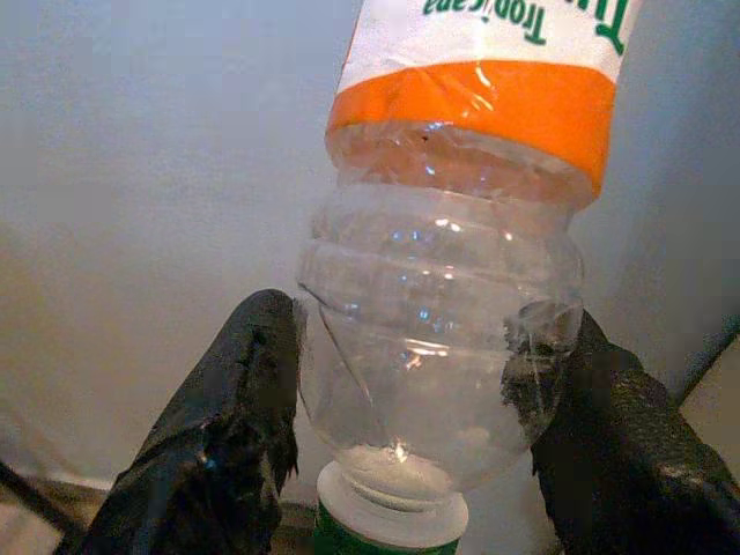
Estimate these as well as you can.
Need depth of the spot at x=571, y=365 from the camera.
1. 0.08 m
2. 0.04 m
1
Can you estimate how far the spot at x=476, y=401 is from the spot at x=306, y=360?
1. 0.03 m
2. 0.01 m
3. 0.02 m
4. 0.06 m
1
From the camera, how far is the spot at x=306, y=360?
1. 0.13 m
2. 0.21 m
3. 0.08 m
3
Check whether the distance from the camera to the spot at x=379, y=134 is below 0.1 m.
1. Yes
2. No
1
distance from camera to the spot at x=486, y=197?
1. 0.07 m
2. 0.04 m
1
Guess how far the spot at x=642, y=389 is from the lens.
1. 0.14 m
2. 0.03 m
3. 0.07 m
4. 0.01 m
3
